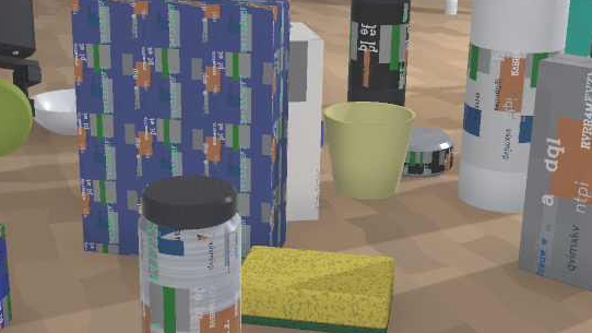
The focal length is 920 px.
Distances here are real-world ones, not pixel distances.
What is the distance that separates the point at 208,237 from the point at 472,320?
23.7 cm

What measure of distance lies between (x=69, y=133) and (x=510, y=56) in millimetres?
529

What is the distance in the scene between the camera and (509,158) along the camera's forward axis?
861 millimetres

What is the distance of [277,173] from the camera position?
0.742 metres

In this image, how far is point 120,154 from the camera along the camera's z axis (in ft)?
2.414

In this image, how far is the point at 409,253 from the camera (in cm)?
78.1

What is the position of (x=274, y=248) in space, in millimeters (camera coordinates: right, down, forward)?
(-16, 63, 708)

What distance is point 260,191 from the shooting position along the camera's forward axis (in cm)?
72.1

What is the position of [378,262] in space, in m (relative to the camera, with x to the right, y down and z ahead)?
(0.062, 0.072, 0.687)

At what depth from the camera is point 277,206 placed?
29.66 inches

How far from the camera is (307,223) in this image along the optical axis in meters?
0.841

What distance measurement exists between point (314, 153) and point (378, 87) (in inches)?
14.22

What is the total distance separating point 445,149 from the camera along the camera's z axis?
968 millimetres

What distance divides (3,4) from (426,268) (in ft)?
1.369
